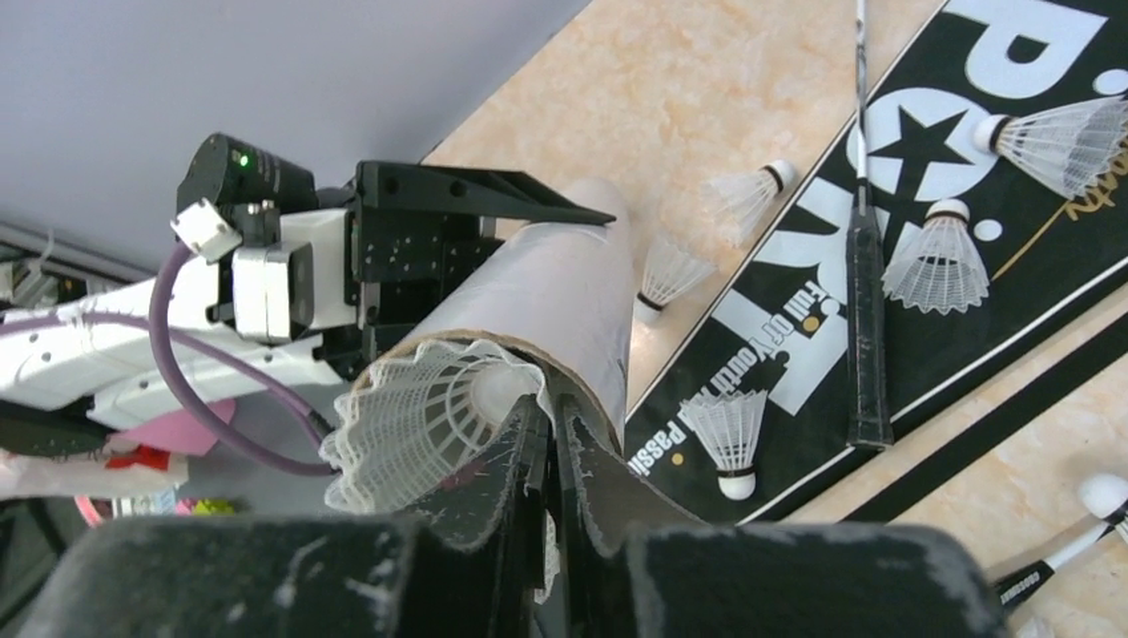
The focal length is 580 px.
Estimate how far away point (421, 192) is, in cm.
27.9
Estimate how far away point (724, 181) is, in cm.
47.2
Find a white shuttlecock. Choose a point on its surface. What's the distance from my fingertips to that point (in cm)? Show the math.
Where the fingertips would meet: at (548, 402), depth ≈ 14.9 cm
White shuttlecock: at (1059, 142), depth ≈ 36.3 cm
Ahead = object depth − fingertip depth = 36.3 − 14.9 = 21.4 cm
Right of the fingertips ≈ 32.0 cm
Down from the fingertips ≈ -13.6 cm
Total distance = √(ahead² + right² + down²) = √(21.4² + 32.0² + (-13.6)²) = 40.8 cm
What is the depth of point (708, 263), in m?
0.493
